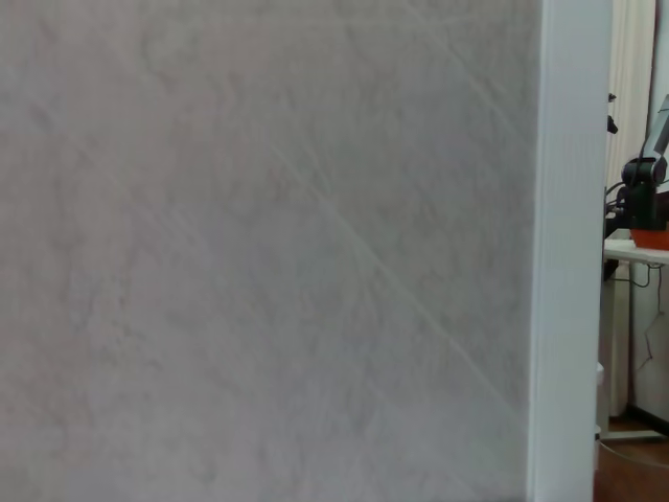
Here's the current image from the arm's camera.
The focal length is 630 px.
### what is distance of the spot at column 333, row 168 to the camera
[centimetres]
That's 49.9 cm.

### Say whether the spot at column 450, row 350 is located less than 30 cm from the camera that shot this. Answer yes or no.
no

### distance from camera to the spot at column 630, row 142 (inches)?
Roughly 87.9 in.

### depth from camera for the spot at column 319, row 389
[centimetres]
About 51.7 cm from the camera.

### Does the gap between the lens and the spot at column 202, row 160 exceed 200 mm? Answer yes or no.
yes

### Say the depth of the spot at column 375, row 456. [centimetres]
Close to 53.3 cm.

